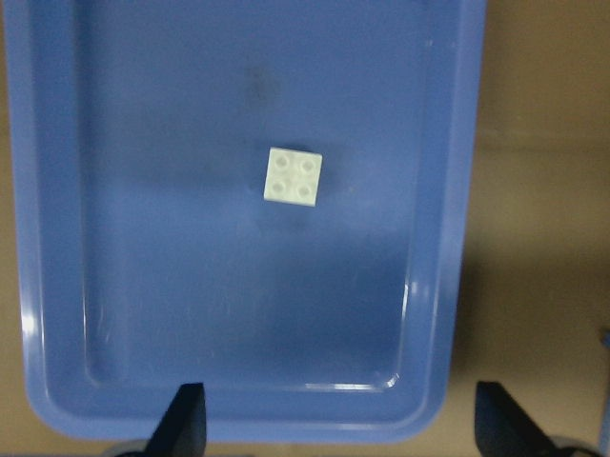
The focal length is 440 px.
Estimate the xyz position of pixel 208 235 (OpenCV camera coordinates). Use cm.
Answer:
(-6.7, 0.4, 29.6)

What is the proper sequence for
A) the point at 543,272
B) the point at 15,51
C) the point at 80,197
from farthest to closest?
the point at 543,272 → the point at 80,197 → the point at 15,51

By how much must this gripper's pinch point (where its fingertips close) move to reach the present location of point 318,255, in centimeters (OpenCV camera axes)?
(-0.5, -4.0, 14.1)

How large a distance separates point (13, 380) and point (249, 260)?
0.611 feet

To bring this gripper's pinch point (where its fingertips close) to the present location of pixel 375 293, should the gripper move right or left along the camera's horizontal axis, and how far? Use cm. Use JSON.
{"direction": "right", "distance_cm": 3.4}

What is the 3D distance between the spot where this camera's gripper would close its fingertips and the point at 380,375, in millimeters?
168

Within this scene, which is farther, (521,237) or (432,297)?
(521,237)

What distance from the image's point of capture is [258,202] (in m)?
0.295

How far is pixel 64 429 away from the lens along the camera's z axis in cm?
28.1

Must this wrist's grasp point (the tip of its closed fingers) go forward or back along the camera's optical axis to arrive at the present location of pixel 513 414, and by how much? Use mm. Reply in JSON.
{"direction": "back", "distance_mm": 38}

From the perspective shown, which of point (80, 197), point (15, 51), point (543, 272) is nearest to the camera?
point (15, 51)

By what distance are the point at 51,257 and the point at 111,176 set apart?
2.44 inches

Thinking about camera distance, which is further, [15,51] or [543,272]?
[543,272]

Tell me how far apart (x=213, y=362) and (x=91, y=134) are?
0.566ft

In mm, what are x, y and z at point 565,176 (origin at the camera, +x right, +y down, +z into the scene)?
(177, -37, 302)

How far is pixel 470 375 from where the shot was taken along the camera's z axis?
1.053 ft

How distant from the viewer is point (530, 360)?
32.1cm

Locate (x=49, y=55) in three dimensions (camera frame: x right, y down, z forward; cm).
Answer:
(-15.1, -10.3, 25.8)

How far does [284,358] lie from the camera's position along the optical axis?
12.25 inches

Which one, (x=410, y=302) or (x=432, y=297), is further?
(x=410, y=302)

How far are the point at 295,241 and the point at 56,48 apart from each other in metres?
0.187

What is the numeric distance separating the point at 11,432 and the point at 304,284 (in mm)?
235

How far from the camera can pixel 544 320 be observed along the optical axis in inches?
12.48

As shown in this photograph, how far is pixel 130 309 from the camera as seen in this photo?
0.301m

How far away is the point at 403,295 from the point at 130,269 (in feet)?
0.615

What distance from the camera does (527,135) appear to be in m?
0.297

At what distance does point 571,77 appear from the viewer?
0.961 ft
